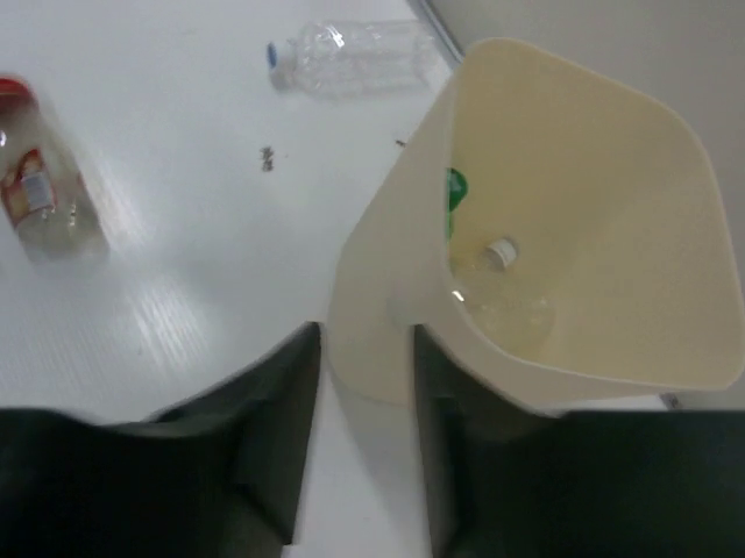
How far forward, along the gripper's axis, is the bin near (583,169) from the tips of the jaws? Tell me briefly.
The bin near (583,169) is 217mm ahead.
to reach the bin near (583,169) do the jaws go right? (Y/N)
Y
